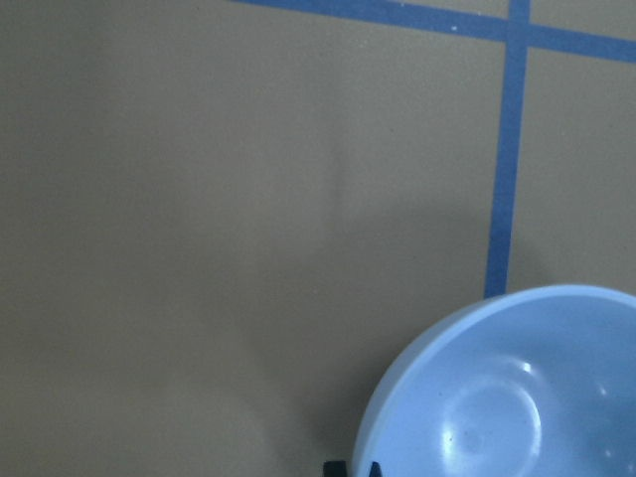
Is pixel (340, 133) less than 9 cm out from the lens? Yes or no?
No
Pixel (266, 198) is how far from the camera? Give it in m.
Looks like 0.183 m.
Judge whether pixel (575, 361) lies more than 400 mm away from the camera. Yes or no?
No
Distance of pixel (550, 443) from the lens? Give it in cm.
19.0 cm.
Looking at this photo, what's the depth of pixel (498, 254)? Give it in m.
I'd estimate 0.197 m.
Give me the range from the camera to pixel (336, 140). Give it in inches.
7.3 in.
